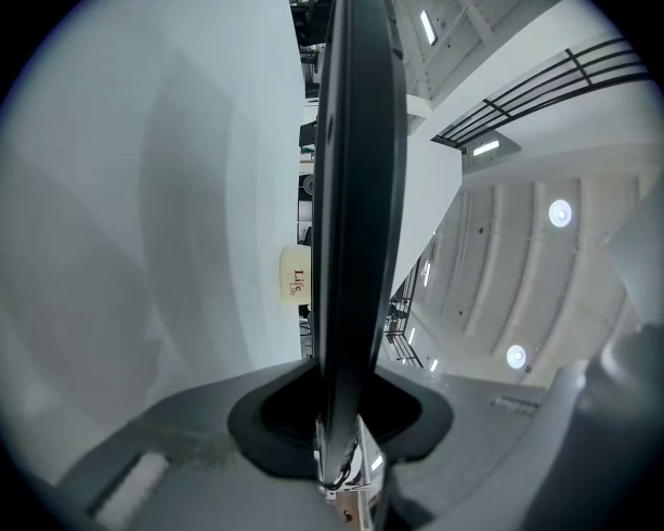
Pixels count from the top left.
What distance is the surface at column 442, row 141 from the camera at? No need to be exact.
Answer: 102 inches
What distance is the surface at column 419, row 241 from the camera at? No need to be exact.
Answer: 122 inches
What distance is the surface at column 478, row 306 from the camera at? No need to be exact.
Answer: 167 inches
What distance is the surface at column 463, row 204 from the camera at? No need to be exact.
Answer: 195 inches
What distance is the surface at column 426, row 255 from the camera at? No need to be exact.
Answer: 265 inches
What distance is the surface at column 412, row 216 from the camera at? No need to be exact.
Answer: 117 inches
